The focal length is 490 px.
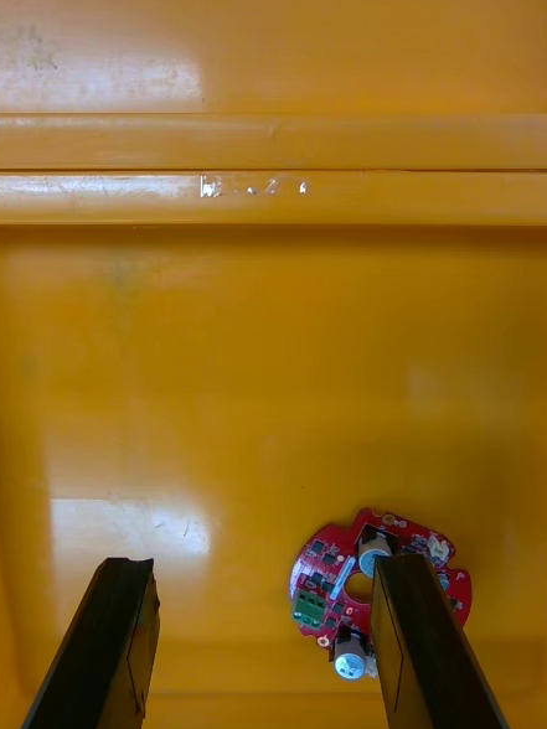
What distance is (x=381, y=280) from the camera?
0.693 feet

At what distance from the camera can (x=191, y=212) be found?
0.466 feet

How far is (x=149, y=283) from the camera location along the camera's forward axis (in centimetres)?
21.2

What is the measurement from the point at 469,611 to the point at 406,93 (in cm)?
25.0

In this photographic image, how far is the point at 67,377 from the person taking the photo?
0.742 ft

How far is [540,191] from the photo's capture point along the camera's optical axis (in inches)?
5.52

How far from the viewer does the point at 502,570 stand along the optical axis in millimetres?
262

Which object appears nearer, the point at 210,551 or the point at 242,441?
the point at 242,441

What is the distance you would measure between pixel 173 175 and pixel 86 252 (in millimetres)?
86

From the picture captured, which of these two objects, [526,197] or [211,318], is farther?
[211,318]

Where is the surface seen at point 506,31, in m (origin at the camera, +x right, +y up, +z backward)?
(0.090, 0.129, -0.181)

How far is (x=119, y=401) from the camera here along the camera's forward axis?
0.754 feet

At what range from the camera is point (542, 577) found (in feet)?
0.862

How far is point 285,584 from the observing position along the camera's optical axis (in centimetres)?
26.4

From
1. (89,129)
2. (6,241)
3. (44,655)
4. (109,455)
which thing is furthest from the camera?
(44,655)

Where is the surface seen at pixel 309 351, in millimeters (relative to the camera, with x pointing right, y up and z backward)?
(16, 6, -222)

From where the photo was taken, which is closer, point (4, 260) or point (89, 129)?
point (89, 129)

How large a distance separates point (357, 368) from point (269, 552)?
0.109m

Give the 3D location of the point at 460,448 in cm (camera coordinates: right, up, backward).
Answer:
(9.1, -4.0, -23.8)

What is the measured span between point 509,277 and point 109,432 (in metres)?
0.196

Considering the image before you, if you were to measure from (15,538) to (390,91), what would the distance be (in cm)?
27.9

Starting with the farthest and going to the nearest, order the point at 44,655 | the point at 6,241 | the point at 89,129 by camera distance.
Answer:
the point at 44,655 → the point at 6,241 → the point at 89,129

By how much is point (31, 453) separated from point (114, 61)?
181 millimetres
